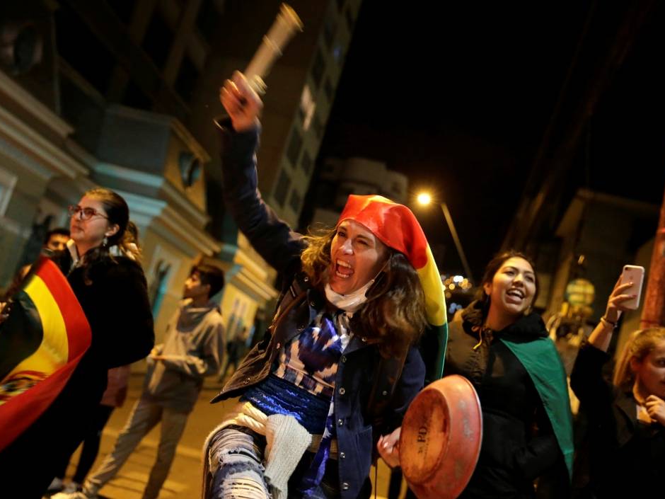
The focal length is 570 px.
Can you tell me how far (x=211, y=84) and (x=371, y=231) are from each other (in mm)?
18735

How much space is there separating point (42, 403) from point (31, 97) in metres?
8.74

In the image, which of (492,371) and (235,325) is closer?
(492,371)

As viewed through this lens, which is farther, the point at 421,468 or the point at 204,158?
the point at 204,158

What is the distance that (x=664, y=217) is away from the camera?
479 cm

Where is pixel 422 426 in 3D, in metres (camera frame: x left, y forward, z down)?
(-0.34, 2.18, 0.67)

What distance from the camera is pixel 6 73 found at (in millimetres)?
9297

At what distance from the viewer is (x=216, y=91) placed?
19.6 m

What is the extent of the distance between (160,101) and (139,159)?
4.10 m

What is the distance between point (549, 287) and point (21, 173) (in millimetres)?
26512

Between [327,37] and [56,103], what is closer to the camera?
[56,103]

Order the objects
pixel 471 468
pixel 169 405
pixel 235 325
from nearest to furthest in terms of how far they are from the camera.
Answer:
pixel 471 468 → pixel 169 405 → pixel 235 325

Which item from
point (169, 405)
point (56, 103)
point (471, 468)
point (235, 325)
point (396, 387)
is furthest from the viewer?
point (235, 325)

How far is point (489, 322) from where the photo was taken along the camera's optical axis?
3.64m

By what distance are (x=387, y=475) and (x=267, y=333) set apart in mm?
6919

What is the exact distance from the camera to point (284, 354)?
2.41 meters

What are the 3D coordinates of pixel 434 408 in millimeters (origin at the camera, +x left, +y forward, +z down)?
(-380, 2140, 592)

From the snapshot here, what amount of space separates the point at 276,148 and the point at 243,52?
866 cm

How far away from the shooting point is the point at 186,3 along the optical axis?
17581mm

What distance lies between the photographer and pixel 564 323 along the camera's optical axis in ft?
31.3

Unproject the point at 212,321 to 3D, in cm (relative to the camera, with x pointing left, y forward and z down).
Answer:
(113, 543, 68)

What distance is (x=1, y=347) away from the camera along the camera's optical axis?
285 centimetres

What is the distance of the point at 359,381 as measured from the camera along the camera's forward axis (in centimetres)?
241
